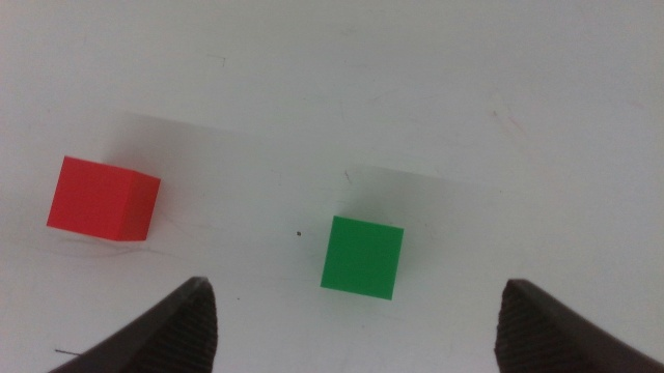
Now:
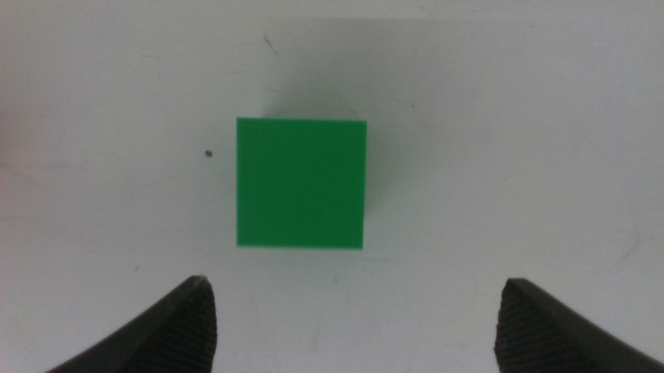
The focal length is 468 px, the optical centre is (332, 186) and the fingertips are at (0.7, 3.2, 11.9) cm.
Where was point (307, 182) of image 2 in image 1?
[366, 257]
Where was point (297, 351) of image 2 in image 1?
[330, 371]
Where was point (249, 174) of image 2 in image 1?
[335, 247]
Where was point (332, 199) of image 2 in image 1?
[379, 269]
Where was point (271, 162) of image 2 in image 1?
[349, 243]
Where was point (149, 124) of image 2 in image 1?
[267, 210]
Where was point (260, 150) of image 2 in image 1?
[344, 236]
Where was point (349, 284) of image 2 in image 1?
[372, 331]
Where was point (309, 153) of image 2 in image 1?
[370, 241]
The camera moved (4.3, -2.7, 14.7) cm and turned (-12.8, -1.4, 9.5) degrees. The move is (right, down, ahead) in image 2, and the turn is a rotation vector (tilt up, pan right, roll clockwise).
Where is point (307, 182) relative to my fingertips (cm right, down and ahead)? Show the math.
Same point in image 1: (366, 257)
Lens distortion: small
Without the rotation = (366, 257) rotated by (12.8, 1.4, -9.5) degrees = (380, 145)
Disparity in x = 380 - 307 = 73 px
Pixels from centre = 380 - 332 = 48 px
Depth = (focal length * move right - pixels from centre * move ahead) / disparity = (468 * 4.3 - 48 * 14.7) / 73 = (2012.4 - 705.6) / 73 = 1306.8 / 73 = 17.9 cm
Right of the camera = (x - centre x) * depth / focal length = (307 - 332) * 17.9 / 468 = -1.0 cm
Down from the camera = (y - centre y) * depth / focal length = (182 - 186) * 17.9 / 468 = -0.2 cm
From the fingertips = (right, down, depth) - fingertips = (-1.0, -0.2, 17.9) - (0.7, 3.2, 11.9) = (-1.7, -3.4, 6.0) cm
Between the fingers? no
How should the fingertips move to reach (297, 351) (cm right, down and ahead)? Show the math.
Same point in image 1: (330, 371)
Lens distortion: small
Without the rotation = (330, 371) rotated by (12.8, 1.4, -9.5) degrees = (362, 256)
Disparity in y = 256 - 351 = -95 px
Pixels from centre = 256 - 186 = 70 px
Depth = (focal length * move down - pixels from centre * move ahead) / disparity = (468 * (-2.7) - 70 * 14.7) / (-95) = (-1263.6 - 1029) / (-95) = -2292.6 / (-95) = 24.1 cm
Right of the camera = (x - centre x) * depth / focal length = (297 - 332) * 24.1 / 468 = -1.8 cm
Down from the camera = (y - centre y) * depth / focal length = (351 - 186) * 24.1 / 468 = 8.5 cm
From the fingertips = (right, down, depth) - fingertips = (-1.8, 8.5, 24.1) - (0.7, 3.2, 11.9) = (-2.5, 5.3, 12.2) cm
Between the fingers? no
